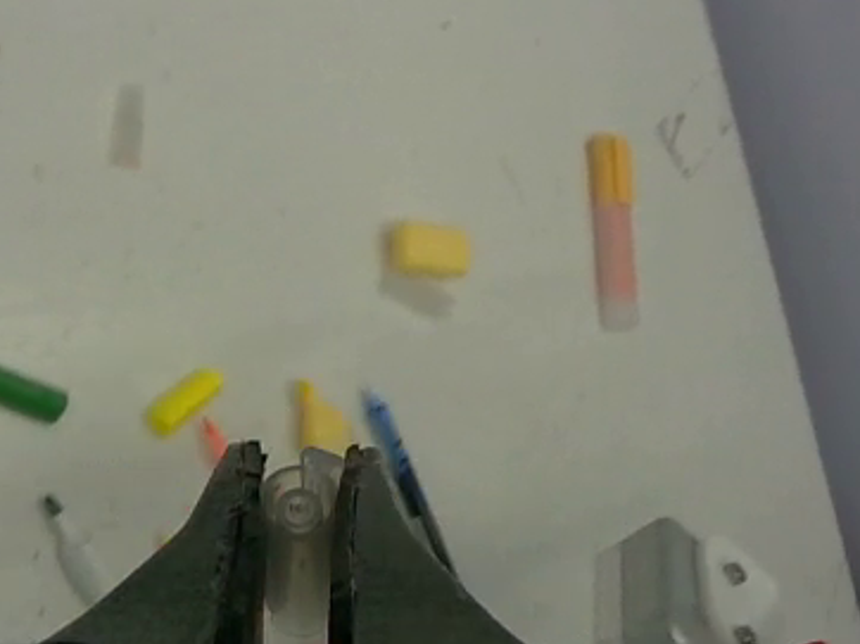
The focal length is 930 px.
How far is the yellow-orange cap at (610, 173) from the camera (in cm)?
58.3
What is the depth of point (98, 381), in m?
0.341
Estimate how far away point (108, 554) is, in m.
0.332
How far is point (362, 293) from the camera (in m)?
0.428
